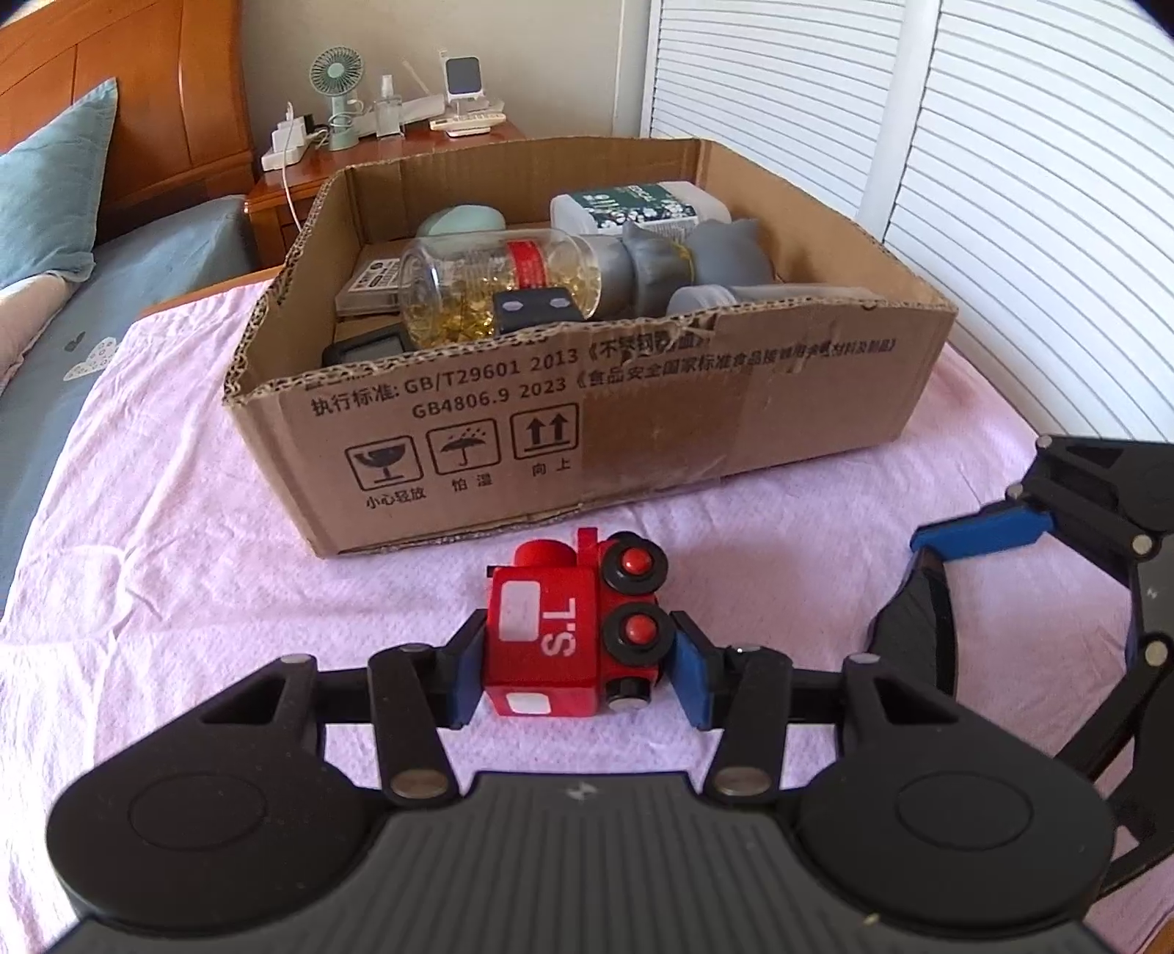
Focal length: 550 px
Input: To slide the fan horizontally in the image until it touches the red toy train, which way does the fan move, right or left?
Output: right
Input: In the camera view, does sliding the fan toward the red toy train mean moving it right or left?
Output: right
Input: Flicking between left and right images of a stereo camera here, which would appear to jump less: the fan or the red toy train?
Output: the fan
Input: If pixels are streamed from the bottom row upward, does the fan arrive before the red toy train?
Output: no
